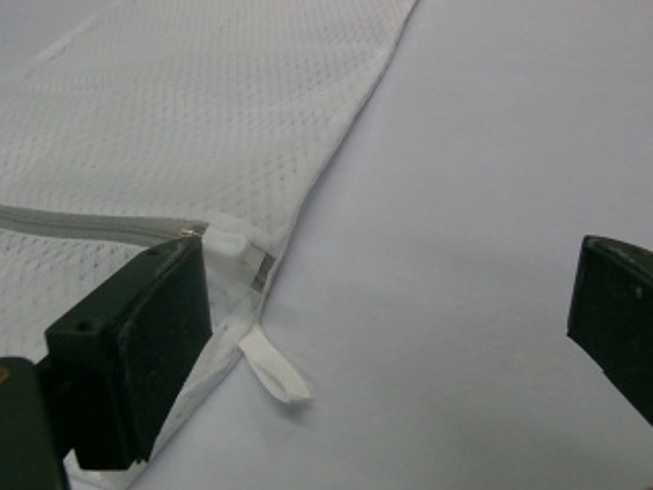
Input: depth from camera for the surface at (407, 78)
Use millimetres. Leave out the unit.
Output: 262
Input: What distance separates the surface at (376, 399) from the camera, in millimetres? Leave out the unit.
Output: 144
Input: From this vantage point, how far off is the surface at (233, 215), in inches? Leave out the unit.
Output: 8.3
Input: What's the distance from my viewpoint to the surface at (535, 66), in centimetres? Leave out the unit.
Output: 24.5
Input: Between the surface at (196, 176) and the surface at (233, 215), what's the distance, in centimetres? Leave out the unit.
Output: 4.3
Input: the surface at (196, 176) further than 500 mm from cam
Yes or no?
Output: No.
